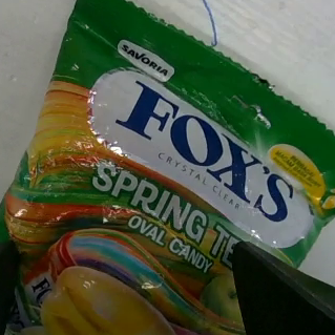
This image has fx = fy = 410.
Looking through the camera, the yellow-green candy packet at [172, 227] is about 5.3 inches away.
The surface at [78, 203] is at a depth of 5.1 inches.
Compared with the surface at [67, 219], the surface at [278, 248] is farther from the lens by 0.9 inches.
